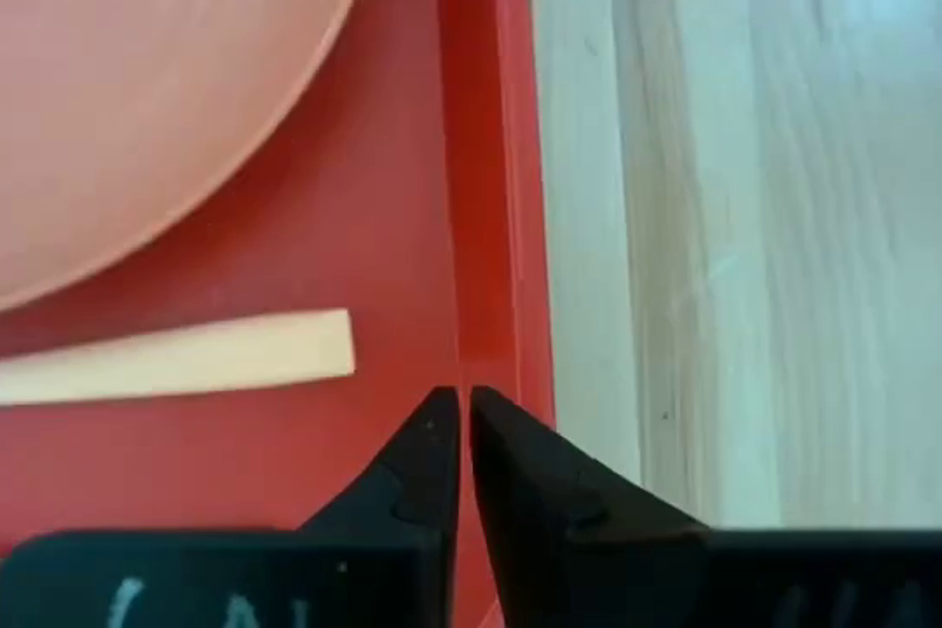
[request] where's the plate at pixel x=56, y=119 from the tool tip, lateral vertical and depth
[reply] Left by 4 inches, up by 2 inches, forward by 2 inches.
[request] how far till the fingertips are even with the tray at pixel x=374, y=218
[reply] About 3 inches.
[request] left or right of the jaws: the tray
[reply] Left.
